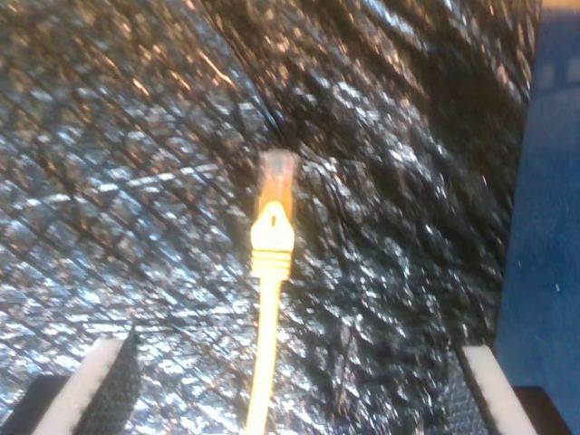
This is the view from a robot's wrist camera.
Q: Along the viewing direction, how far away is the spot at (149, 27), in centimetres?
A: Roughly 15.4 centimetres.
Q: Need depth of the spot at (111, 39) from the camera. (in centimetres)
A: Somewhere near 15.3 centimetres.
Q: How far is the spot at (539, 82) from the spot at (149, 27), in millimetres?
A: approx 159 millimetres
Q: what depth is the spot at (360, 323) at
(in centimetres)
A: Close to 18.6 centimetres.
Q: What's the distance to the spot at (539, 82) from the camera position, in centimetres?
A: 22.8 centimetres, roughly.
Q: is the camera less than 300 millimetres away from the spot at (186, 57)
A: Yes
